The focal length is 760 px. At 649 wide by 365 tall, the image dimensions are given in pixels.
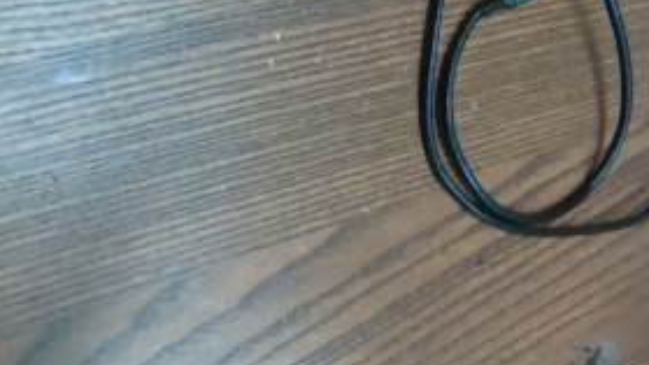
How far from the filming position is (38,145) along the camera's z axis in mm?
252

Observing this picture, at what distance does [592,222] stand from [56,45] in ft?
0.856

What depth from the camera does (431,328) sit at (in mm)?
339

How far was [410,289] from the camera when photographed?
0.332 meters

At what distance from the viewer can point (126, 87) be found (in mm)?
265

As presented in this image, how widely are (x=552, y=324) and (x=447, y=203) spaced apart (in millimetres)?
84

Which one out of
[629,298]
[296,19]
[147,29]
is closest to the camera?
[147,29]

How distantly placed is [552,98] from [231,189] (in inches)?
6.37

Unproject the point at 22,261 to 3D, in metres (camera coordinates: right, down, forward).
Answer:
(-0.105, 0.028, 0.253)

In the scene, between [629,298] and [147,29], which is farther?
[629,298]

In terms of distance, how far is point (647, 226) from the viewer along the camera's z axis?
0.396 meters

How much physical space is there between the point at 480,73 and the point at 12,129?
19.9cm

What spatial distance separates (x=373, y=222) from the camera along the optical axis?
1.049 ft

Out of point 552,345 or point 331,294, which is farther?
point 552,345

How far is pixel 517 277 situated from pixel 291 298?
4.46 inches

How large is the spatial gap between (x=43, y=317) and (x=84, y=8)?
0.360 ft

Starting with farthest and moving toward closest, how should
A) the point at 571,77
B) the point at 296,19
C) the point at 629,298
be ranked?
1. the point at 629,298
2. the point at 571,77
3. the point at 296,19

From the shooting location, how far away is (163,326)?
28.0 centimetres

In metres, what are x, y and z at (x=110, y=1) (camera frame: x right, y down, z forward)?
(-0.076, -0.065, 0.259)

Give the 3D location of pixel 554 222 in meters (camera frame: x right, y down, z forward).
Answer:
(0.105, 0.017, 0.369)

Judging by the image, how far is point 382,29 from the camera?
1.028ft

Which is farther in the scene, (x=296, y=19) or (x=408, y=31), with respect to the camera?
(x=408, y=31)

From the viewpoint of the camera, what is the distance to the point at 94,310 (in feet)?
0.875
